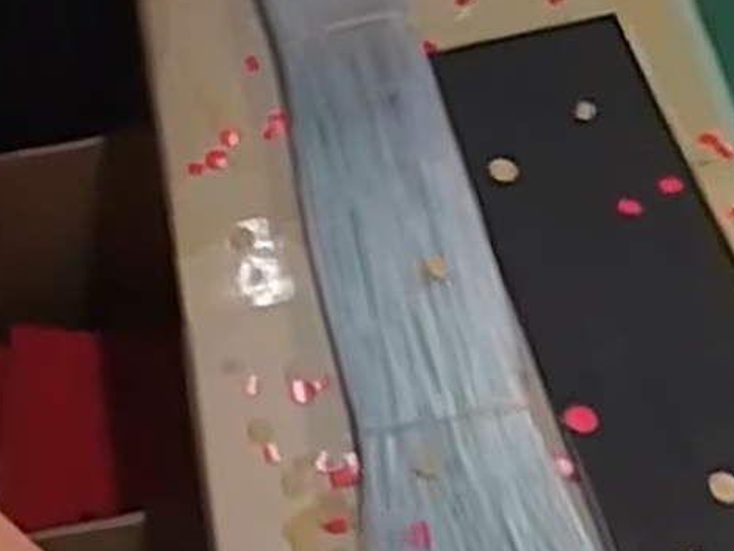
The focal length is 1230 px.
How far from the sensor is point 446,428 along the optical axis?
2.079 feet

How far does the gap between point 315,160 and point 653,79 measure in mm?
208

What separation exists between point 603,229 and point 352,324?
0.544 feet

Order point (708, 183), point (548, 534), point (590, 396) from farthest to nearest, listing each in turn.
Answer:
point (708, 183)
point (590, 396)
point (548, 534)

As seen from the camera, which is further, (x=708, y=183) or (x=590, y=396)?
(x=708, y=183)

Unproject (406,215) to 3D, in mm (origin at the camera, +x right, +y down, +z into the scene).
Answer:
(20, -33, 686)

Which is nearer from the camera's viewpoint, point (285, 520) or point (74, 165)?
point (285, 520)

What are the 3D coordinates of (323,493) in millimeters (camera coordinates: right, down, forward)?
(-24, 114, 653)

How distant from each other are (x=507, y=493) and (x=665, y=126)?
0.833 feet

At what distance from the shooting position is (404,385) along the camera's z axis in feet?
2.10

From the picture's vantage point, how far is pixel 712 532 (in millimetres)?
659

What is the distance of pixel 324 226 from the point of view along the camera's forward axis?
69.4cm

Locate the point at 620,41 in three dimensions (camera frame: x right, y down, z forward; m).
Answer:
(0.150, -0.142, 0.771)

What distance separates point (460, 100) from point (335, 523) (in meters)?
0.26

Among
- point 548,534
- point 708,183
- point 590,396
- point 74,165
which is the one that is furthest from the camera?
point 74,165

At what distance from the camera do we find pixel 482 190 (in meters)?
0.72

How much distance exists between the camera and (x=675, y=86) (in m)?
0.76

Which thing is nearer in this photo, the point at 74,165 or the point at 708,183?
the point at 708,183

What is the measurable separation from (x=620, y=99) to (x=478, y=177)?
10.0 cm

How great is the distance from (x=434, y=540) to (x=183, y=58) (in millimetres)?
338

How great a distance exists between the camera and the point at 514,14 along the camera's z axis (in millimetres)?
778

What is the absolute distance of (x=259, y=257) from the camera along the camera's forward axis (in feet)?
2.31

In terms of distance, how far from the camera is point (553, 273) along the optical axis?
71.3 cm
